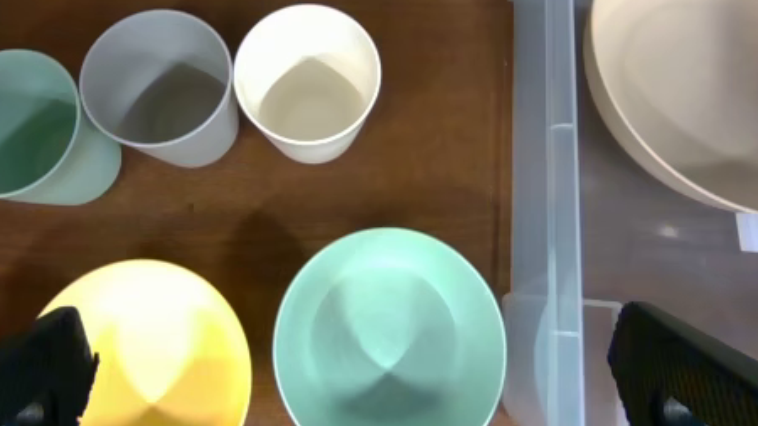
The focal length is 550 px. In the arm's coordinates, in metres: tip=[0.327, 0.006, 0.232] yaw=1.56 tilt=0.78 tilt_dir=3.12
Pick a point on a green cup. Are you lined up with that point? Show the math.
Green cup: pixel (391, 327)
Going straight down, the gripper lands at: (349, 326)
Error right in the image ≈ 0.025 m
Error up in the image ≈ 0.000 m
Image right, in the arm's axes = (cos(yaw), sin(yaw)) = (cos(1.56), sin(1.56)) = (0.011, 1.000)
Image up, in the arm's axes = (-sin(yaw), cos(yaw)) = (-1.000, 0.011)
Move = error right · image right + error up · image up = 0.025 · (0.011, 1.000) + 0.000 · (-1.000, 0.011) = (0.000, 0.025) m
Goal = tip + move = (0.327, 0.006) + (0.000, 0.025) = (0.327, 0.031) m
Distance to move = √(0.000² + 0.025²) = 0.025 m
Lined up (within 0.02 m)? 0.025 ≥ 0.02, so no
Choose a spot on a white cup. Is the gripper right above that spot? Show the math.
White cup: pixel (309, 64)
Going straight down, the gripper lands at: (349, 326)
Error right in the image ≈ -0.028 m
Error up in the image ≈ 0.158 m
Image right, in the arm's axes = (cos(yaw), sin(yaw)) = (cos(1.56), sin(1.56)) = (0.011, 1.000)
Image up, in the arm's axes = (-sin(yaw), cos(yaw)) = (-1.000, 0.011)
Move = error right · image right + error up · image up = -0.028 · (0.011, 1.000) + 0.158 · (-1.000, 0.011) = (-0.158, -0.026) m
Goal = tip + move = (0.327, 0.006) + (-0.158, -0.026) = (0.169, -0.020) m
Distance to move = √((-0.158)² + (-0.026)²) = 0.160 m
Lined up (within 0.02 m)? 0.160 ≥ 0.02, so no
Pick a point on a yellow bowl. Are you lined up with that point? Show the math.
Yellow bowl: pixel (170, 394)
Going straight down, the gripper lands at: (349, 326)
Error right in the image ≈ -0.103 m
Error up in the image ≈ -0.037 m
Image right, in the arm's axes = (cos(yaw), sin(yaw)) = (cos(1.56), sin(1.56)) = (0.011, 1.000)
Image up, in the arm's axes = (-sin(yaw), cos(yaw)) = (-1.000, 0.011)
Move = error right · image right + error up · image up = -0.103 · (0.011, 1.000) + (-0.037) · (-1.000, 0.011) = (0.036, -0.103) m
Goal = tip + move = (0.327, 0.006) + (0.036, -0.103) = (0.363, -0.097) m
Distance to move = √(0.036² + (-0.103)²) = 0.109 m
Lined up (within 0.02 m)? 0.109 ≥ 0.02, so no
